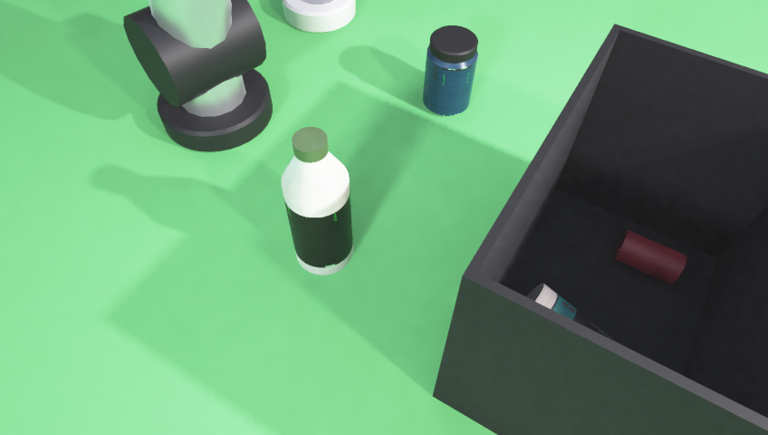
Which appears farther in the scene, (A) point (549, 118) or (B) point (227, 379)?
(A) point (549, 118)

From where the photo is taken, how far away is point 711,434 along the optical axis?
1.030 ft

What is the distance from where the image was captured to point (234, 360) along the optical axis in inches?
20.95

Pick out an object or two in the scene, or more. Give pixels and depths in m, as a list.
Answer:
- bottle (318,204): 0.492 m

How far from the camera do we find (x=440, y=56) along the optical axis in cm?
65.9

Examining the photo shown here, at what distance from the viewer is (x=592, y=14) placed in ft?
2.86

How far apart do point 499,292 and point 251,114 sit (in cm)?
45.3

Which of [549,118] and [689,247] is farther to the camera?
[549,118]

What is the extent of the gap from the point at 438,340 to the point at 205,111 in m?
0.39

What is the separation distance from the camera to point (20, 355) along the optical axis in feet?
1.75

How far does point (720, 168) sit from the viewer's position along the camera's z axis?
526mm

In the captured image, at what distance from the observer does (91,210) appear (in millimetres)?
635

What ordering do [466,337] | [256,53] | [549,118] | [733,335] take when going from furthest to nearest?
[549,118] > [256,53] > [733,335] > [466,337]

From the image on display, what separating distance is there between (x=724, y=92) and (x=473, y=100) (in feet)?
1.08

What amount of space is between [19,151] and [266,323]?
405mm

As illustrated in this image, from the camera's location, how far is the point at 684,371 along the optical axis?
1.732ft

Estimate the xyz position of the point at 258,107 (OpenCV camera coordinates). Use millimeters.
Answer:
(-155, -136, 688)

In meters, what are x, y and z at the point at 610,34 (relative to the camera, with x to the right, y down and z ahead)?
(0.196, -0.157, 0.480)
